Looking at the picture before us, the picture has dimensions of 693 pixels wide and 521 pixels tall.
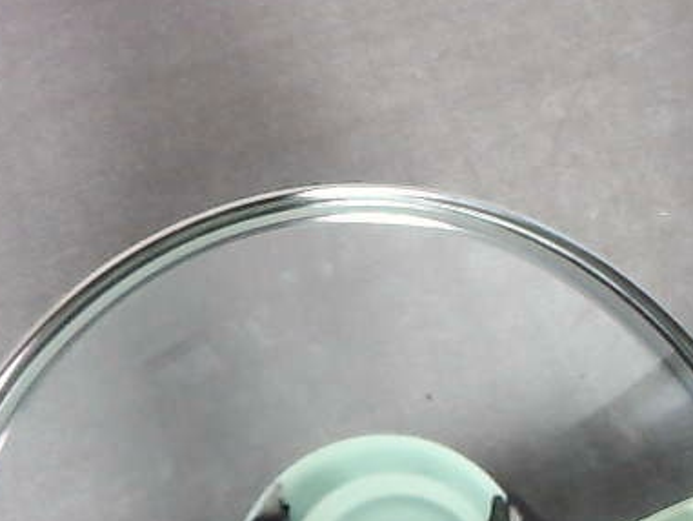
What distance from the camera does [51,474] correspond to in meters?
0.36

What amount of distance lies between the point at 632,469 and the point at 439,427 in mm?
90

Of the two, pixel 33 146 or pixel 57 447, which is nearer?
pixel 57 447

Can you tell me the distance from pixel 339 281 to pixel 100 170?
0.13 m

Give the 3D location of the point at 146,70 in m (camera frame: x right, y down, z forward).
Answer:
(-0.102, -0.097, 0.440)

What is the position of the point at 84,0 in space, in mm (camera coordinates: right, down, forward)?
(-136, -135, 455)

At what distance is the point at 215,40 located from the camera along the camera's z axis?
0.45 metres

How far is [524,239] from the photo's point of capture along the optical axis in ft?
0.54

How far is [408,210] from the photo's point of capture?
0.542 feet

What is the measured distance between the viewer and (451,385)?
38.0cm

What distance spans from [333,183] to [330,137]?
26mm

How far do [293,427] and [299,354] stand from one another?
33mm

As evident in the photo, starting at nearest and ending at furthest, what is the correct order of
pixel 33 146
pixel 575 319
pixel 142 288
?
pixel 142 288, pixel 575 319, pixel 33 146

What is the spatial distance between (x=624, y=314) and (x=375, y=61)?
1.019 feet

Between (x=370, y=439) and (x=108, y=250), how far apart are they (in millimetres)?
309

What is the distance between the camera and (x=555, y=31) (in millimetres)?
459

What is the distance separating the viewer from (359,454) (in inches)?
4.49

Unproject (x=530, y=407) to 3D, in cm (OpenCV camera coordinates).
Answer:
(8.6, 6.8, 37.7)

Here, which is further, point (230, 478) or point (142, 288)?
point (230, 478)

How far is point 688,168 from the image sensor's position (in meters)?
0.43

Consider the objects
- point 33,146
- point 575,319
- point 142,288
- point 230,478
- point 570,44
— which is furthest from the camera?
point 570,44

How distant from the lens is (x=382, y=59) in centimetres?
44.8

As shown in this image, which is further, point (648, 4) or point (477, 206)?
point (648, 4)
